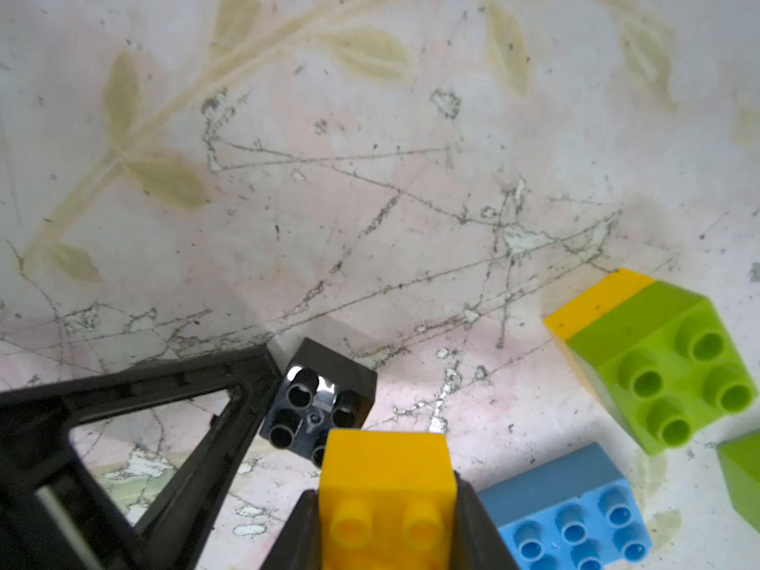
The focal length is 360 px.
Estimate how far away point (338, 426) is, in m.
0.124
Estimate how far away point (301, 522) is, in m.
0.079
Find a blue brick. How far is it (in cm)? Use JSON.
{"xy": [563, 511], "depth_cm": 13.1}
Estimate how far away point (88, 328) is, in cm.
14.2
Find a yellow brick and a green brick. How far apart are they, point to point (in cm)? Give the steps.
Yellow brick: pixel (387, 477), depth ≈ 8.5 cm
Green brick: pixel (657, 355), depth ≈ 9.5 cm
Difference across the image ≈ 7.5 cm
Depth difference = 9.5 − 8.5 = 1.0 cm
Total distance = √(difference across the image² + depth difference²) = √(7.5² + 1.0²) = 7.6 cm
